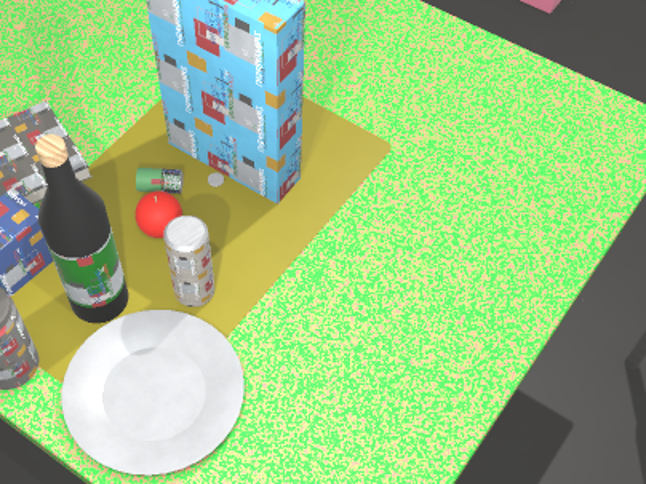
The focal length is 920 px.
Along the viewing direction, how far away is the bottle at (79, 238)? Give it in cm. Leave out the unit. 101.2
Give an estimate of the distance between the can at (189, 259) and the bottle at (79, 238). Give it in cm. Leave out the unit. 13.8
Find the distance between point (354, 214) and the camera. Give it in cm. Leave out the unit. 127.6
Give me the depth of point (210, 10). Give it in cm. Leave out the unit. 106.6
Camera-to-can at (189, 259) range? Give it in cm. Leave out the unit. 108.8
